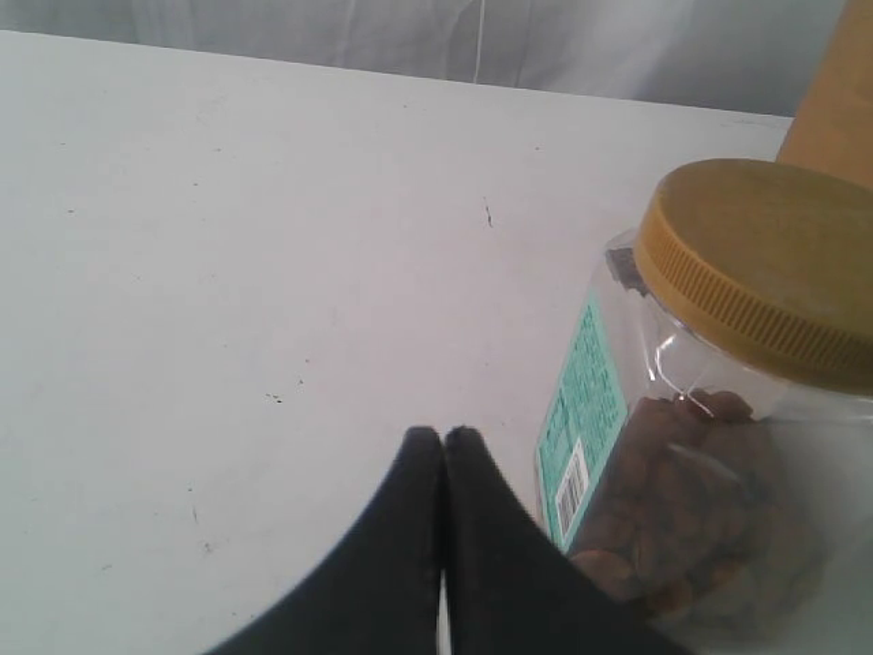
the lid at (753, 251) along-axis offset from fingertips - 7 cm
the jar along-axis offset from fingertips - 6 cm
the lid at (753, 251) vert. offset from the gripper axis, wrist cam - up by 2 cm
